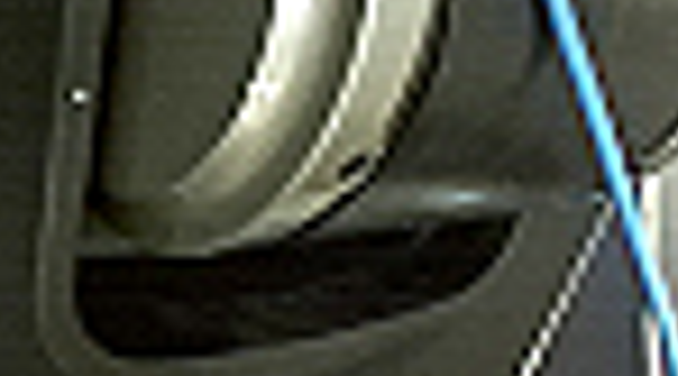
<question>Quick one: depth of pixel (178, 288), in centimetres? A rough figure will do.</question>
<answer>It's about 26 centimetres away.</answer>
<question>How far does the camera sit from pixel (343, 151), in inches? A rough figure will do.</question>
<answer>Close to 6 inches.</answer>
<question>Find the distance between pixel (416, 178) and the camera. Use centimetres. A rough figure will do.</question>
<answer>Its depth is about 18 centimetres.</answer>
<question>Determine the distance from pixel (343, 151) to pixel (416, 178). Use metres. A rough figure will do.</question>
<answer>Just about 0.03 metres.</answer>
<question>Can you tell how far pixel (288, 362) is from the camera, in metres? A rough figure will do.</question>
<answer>Somewhere near 0.25 metres.</answer>
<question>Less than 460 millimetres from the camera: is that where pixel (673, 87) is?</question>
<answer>Yes</answer>
